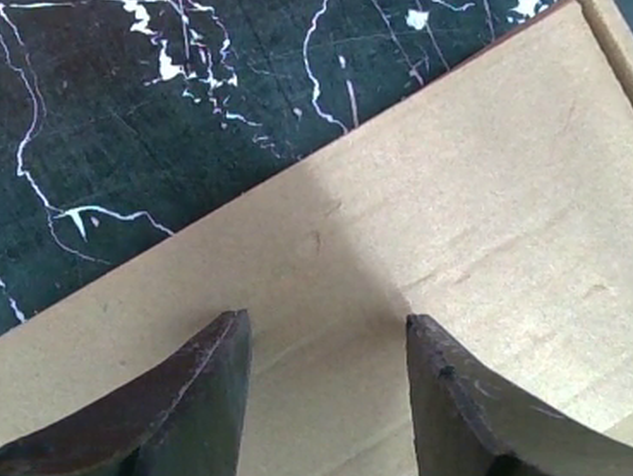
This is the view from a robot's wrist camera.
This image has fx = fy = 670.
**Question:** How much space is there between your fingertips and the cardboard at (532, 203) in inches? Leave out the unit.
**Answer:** 2.2

